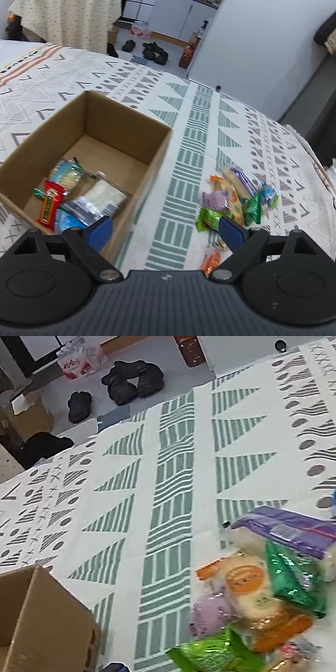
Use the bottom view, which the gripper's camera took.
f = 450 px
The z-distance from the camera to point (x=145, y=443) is 24.9 inches.
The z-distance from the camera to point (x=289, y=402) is 20.7 inches.
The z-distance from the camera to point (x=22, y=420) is 84.2 inches.
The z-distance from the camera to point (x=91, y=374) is 100.9 inches.
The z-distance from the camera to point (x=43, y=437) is 71.0 inches.
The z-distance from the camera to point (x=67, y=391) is 100.6 inches.
